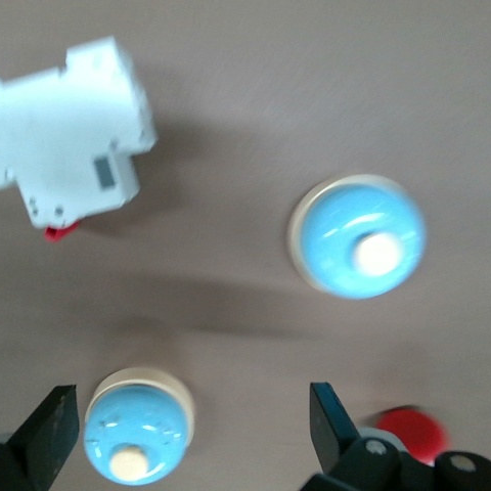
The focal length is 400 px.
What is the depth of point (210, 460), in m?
0.254
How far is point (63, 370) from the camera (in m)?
0.237
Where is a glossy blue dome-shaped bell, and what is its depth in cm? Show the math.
Pixel: (140, 413)
Edges: (86, 423), (192, 430)
Size in the image = sqrt((192 - 86)**2 + (430 - 423)**2) = 106 px
Physical size ~ 6.0 cm
Depth = focal length * physical size / size in the image = 400 * 6.0 / 106 = 22.6 cm
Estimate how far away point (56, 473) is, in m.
0.130
